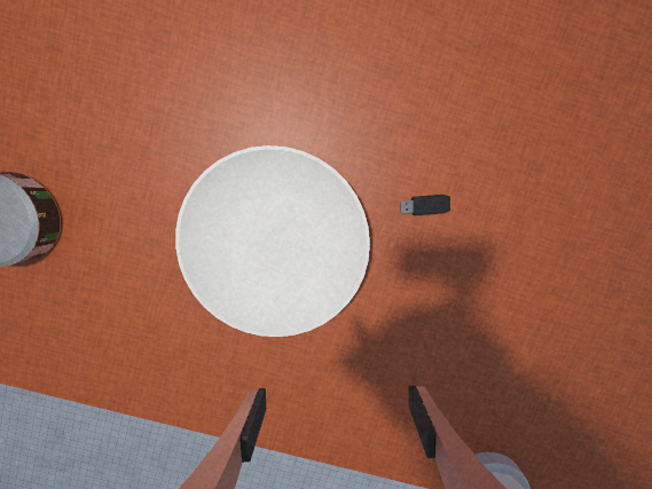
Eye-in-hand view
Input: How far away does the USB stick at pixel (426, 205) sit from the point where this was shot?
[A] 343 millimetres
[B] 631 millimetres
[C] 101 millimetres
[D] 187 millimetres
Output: [A]
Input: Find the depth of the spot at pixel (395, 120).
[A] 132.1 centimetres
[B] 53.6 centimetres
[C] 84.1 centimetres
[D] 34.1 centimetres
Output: [D]
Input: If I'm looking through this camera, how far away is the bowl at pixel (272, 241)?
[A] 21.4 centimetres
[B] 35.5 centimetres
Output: [B]
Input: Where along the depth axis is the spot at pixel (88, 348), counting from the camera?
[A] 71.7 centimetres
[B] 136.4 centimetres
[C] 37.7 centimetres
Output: [C]
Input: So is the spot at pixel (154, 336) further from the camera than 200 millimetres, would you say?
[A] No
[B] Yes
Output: [B]
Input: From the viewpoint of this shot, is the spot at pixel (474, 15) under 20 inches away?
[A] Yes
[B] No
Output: [A]
